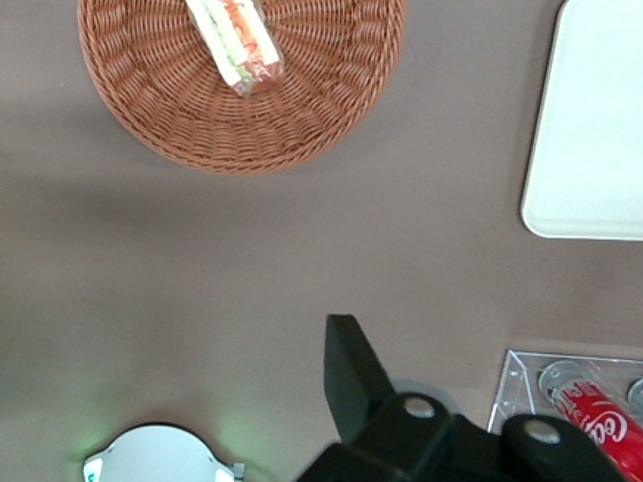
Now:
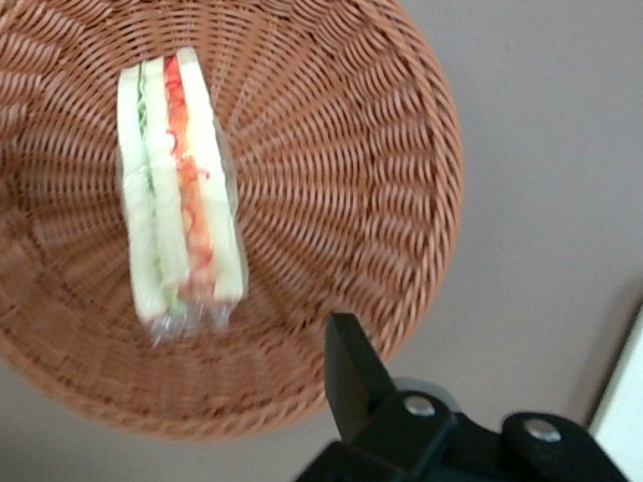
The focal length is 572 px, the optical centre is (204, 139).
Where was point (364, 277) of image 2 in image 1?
[360, 46]
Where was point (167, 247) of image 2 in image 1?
[232, 48]
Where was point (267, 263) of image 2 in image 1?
[298, 56]
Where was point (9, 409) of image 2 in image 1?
[171, 193]
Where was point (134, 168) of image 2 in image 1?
[201, 14]
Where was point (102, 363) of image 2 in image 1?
[217, 143]
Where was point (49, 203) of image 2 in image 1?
[156, 61]
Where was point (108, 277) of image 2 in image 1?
[204, 94]
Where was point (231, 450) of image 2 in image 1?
[311, 181]
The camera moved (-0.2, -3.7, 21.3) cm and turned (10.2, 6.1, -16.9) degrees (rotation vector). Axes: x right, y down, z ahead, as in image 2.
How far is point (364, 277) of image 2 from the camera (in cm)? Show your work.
Same point in image 1: (360, 46)
Lens distortion: small
Without the rotation = (360, 46) rotated by (-10.2, -6.1, 16.9) degrees = (301, 187)
Shift in y = 187 − 277 = -90 px
Pixels from centre = 187 − 139 = 48 px
Depth = (focal length × move down − pixels from centre × move ahead) ÷ shift = (572 × (-3.7) − 48 × 21.3) ÷ (-90) = (-2116.4 − 1022.4) ÷ (-90) = -3138.8 ÷ (-90) = 34.9 cm
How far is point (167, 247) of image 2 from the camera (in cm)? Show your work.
Same point in image 1: (232, 48)
Lens distortion: small
Without the rotation = (232, 48) rotated by (-10.2, -6.1, 16.9) degrees = (182, 152)
Shift in y = 152 − 247 = -95 px
Pixels from centre = 152 − 139 = 13 px
Depth = (focal length × move down − pixels from centre × move ahead) ÷ shift = (572 × (-3.7) − 13 × 21.3) ÷ (-95) = (-2116.4 − 276.9) ÷ (-95) = -2393.3 ÷ (-95) = 25.2 cm
